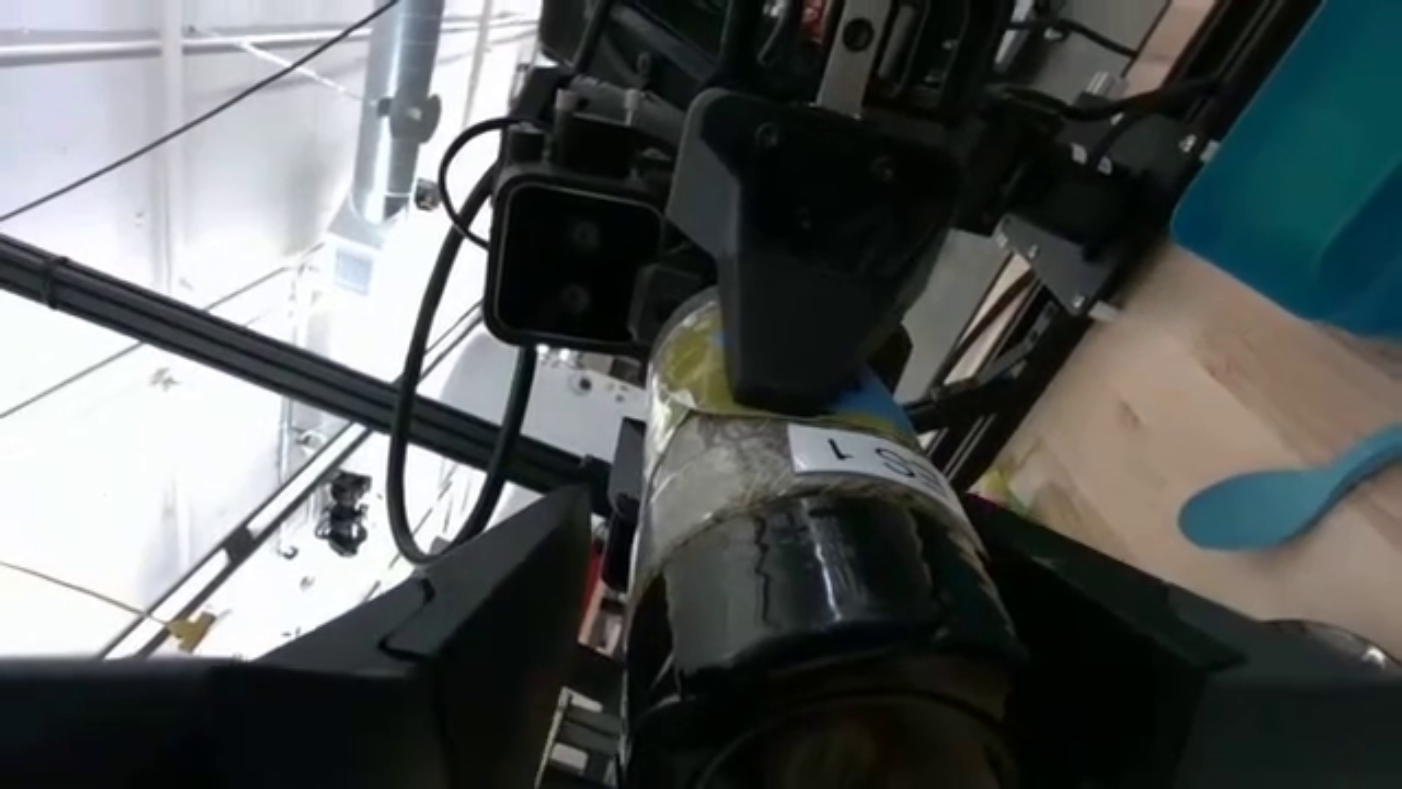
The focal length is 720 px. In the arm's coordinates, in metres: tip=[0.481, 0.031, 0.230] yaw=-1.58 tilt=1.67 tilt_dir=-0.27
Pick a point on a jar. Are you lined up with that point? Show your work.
Jar: pixel (800, 551)
Spot straight below the gripper: right of the image
Gap right in the image ~ 0.005 m, ignoring height (the point only appears left of the landing spot because of the viewpoint)
Gap up in the image ~ -0.039 m
Image right, in the arm's axes = (cos(yaw), sin(yaw)) = (cos(-1.58), sin(-1.58)) = (-0.009, -1.000)
Image up, in the arm's axes = (-sin(yaw), cos(yaw)) = (1.000, -0.009)
Move = gap right * image right + gap up * image up = 0.005 * (-0.009, -1.000) + (-0.039) * (1.000, -0.009) = (-0.039, -0.005) m
New position = tip + move = (0.481, 0.031) + (-0.039, -0.005) = (0.442, 0.026) m
Distance to move = sqrt((-0.039)**2 + (-0.005)**2) = 0.039 m
Lined up (within 0.02 m)? 0.039 >= 0.02, so no
